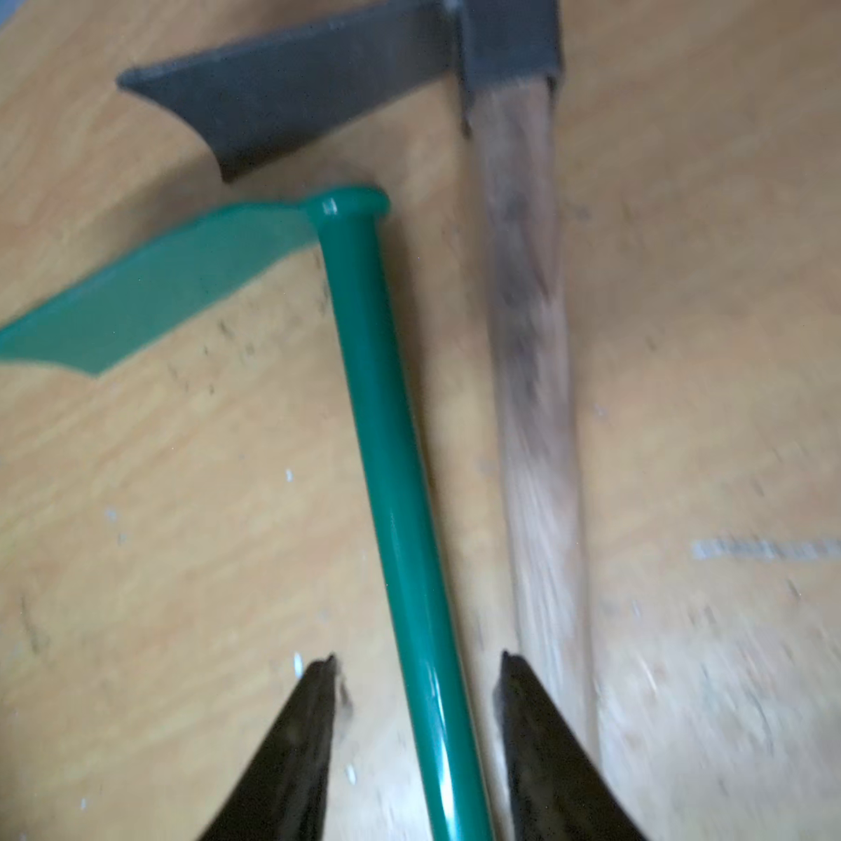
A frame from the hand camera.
Looking through the camera, the wooden handle seen at 510,112 is about 13.9 centimeters away.
The TCP must translate sideways to align with the wooden handle seen at 510,112, by 3.0 centimeters right.
For the fingers to point right at the wooden handle seen at 510,112, the wrist-cam view says move up.
